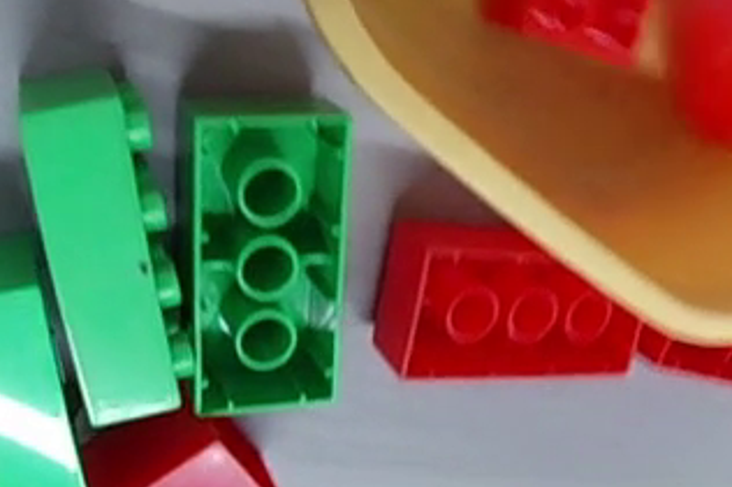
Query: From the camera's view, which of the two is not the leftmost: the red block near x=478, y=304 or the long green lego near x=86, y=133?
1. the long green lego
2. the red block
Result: 2
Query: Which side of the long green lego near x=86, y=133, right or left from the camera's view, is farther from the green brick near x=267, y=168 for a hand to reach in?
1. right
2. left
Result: 2
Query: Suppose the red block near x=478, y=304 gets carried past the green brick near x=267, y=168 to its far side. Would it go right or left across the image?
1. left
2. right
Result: 1
